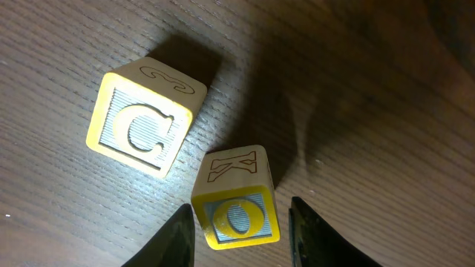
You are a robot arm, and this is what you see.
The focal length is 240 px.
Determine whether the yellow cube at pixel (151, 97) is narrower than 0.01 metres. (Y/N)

N

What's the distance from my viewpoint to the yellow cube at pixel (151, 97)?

Its depth is about 74 millimetres.

